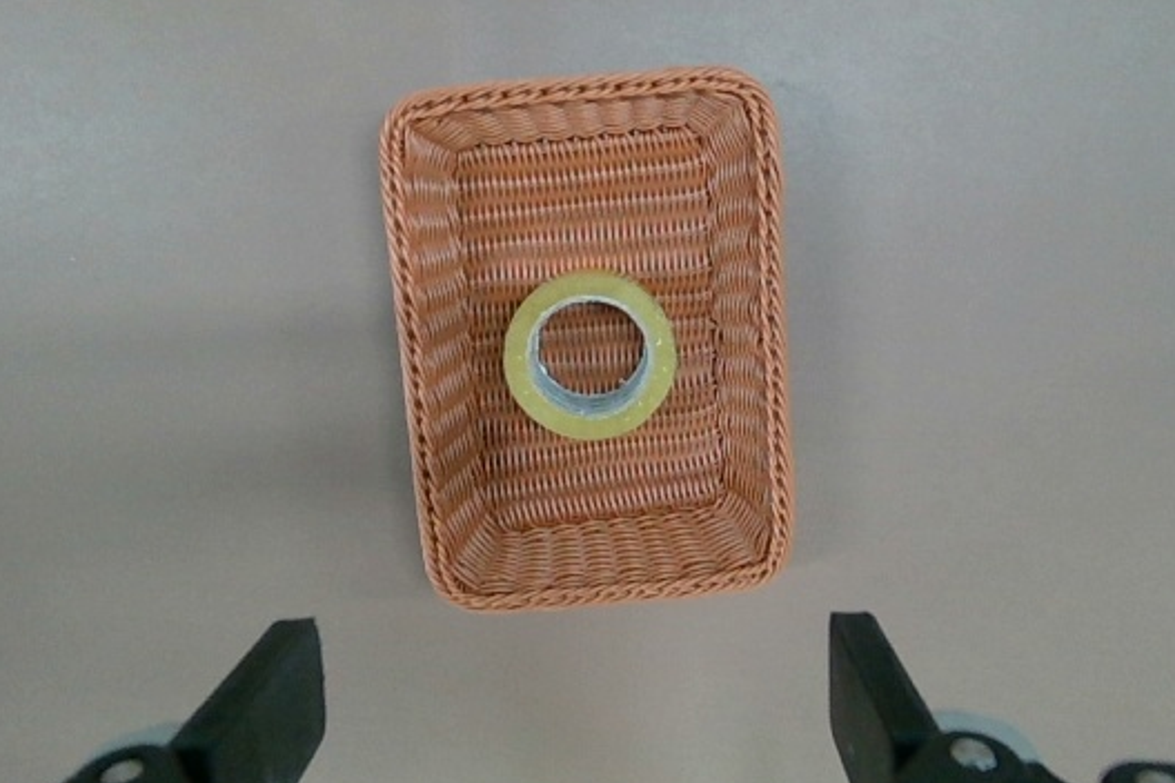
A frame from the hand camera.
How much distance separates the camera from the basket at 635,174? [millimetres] I'd estimate 586mm.
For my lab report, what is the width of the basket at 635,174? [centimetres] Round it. Just about 24cm.
